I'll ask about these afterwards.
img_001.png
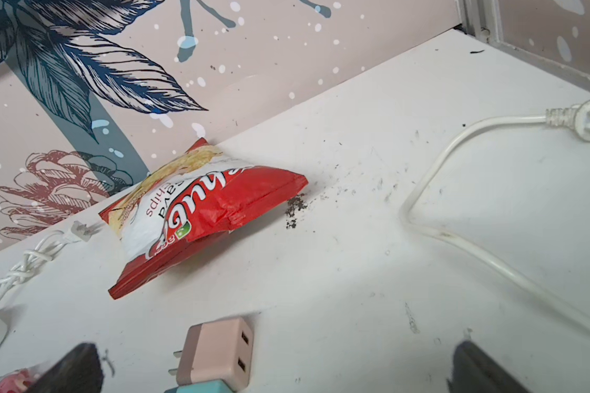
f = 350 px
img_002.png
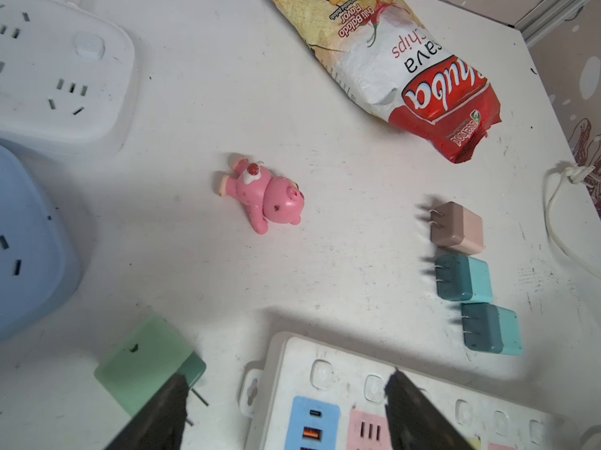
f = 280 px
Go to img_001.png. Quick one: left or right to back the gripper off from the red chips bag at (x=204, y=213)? Right.
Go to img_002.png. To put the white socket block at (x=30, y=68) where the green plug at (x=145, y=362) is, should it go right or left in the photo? Right.
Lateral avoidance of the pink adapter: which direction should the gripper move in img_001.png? Right.
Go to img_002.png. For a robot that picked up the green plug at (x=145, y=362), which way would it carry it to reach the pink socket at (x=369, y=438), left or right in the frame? Right.
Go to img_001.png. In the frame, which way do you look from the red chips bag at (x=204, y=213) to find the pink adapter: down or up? Down.
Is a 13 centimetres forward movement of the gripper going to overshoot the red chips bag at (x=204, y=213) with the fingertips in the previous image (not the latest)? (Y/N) N.
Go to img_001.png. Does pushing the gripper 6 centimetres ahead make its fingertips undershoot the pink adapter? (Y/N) Y.
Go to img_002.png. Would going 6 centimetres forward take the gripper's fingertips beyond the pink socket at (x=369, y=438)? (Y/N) Y.
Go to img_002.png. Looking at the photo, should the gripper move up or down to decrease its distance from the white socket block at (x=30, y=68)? Up.
